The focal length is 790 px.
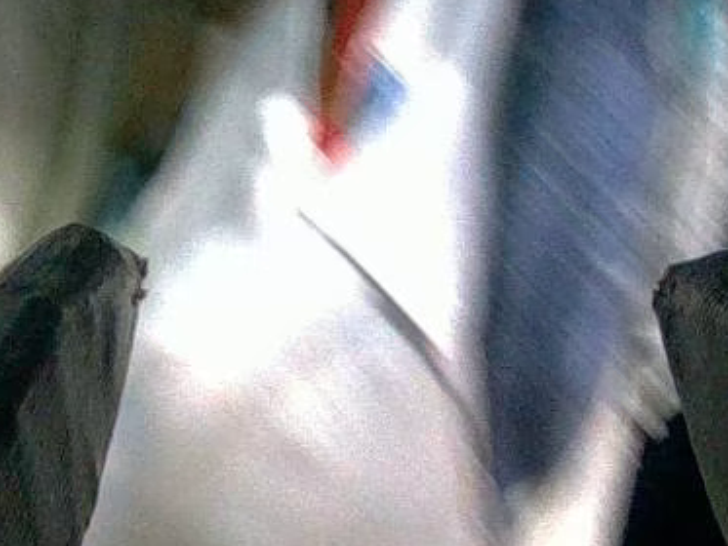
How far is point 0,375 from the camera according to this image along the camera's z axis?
0.065 meters

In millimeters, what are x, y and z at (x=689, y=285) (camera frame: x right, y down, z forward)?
(40, 1, 98)

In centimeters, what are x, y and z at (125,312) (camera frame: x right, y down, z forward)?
(-2.9, 0.5, 9.6)

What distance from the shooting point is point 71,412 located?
78 millimetres

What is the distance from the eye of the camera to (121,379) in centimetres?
9.9

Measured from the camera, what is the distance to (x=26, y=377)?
0.218 feet

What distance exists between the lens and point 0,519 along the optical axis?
63 mm

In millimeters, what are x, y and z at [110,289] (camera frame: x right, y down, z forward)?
(-29, 2, 88)

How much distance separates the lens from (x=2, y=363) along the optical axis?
6.6 cm

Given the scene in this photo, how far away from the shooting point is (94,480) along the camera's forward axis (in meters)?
0.090

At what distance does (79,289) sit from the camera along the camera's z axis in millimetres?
79

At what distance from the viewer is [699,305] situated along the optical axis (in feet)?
0.312
